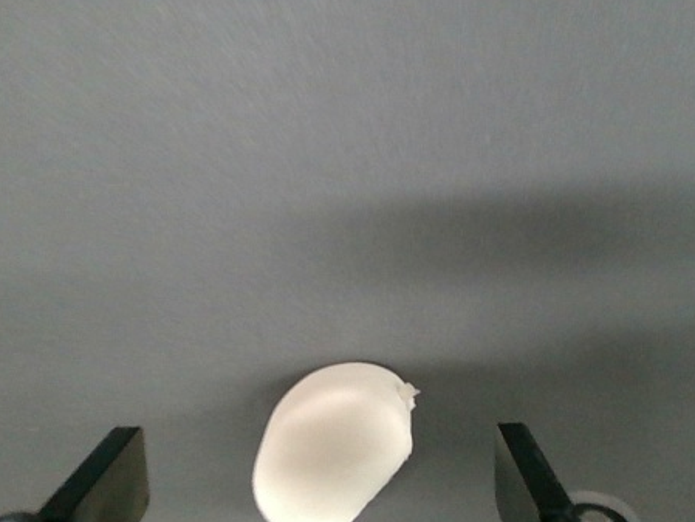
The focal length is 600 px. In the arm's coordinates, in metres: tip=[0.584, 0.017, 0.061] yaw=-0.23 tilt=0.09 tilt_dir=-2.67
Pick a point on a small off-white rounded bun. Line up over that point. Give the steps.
Small off-white rounded bun: at (336, 439)
Where the gripper would land: (342, 387)
Error right in the image: about -0.001 m
Error up in the image: about -0.013 m
Image right, in the arm's axes = (cos(yaw), sin(yaw)) = (cos(-0.23), sin(-0.23)) = (0.974, -0.228)
Image up, in the arm's axes = (-sin(yaw), cos(yaw)) = (0.228, 0.974)
Move = error right * image right + error up * image up = -0.001 * (0.974, -0.228) + (-0.013) * (0.228, 0.974) = (-0.004, -0.012) m
Goal = tip + move = (0.584, 0.017) + (-0.004, -0.012) = (0.580, 0.005) m
Distance to move = sqrt((-0.004)^2 + (-0.012)^2) = 0.013 m
Lined up already (within 0.02 m)? 0.013 < 0.02, so yes
